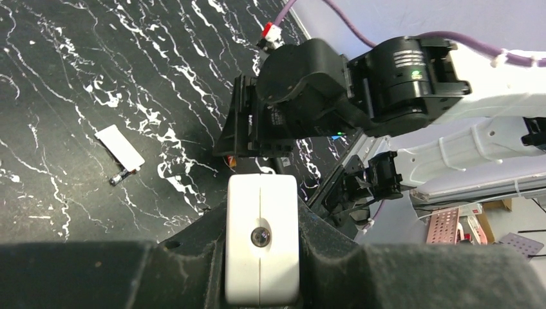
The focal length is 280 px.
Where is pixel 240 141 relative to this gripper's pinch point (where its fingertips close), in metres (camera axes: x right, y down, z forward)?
(-0.032, -0.037, 0.199)

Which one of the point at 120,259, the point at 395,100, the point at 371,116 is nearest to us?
the point at 120,259

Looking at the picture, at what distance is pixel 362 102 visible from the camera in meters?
0.261

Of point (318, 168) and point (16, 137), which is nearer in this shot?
point (16, 137)

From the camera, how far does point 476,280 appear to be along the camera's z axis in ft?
0.104

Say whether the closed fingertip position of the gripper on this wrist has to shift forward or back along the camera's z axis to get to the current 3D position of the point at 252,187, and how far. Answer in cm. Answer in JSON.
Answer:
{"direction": "back", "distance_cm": 6.2}

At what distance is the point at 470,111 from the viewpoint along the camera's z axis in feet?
0.873

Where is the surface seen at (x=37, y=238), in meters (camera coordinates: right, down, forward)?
(-0.228, 0.081, 0.272)

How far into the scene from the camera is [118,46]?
1.268 feet

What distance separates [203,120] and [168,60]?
0.108 metres

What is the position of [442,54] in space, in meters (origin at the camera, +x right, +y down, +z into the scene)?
(0.158, -0.093, 0.250)

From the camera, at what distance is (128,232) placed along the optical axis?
1.069ft

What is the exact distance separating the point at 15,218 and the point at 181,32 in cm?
34.9

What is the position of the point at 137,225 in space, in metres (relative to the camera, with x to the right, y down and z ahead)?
(-0.158, 0.083, 0.334)

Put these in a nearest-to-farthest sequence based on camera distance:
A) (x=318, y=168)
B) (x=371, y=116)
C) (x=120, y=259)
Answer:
(x=120, y=259) → (x=371, y=116) → (x=318, y=168)

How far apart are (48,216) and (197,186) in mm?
172

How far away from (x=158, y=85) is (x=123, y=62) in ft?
0.177

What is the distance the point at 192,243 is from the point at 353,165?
63.2 cm

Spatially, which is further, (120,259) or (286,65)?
(286,65)

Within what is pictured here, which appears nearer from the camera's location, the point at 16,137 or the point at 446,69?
the point at 446,69

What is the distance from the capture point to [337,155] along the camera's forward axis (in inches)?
25.62

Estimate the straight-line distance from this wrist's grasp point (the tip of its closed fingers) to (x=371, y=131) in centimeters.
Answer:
16.3

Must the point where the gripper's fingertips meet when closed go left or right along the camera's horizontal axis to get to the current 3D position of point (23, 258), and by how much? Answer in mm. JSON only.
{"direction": "left", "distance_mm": 27}

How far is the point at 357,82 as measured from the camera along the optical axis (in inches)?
10.56

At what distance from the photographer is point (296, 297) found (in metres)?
0.080

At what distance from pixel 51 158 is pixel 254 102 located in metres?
0.233

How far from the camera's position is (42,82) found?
315 mm
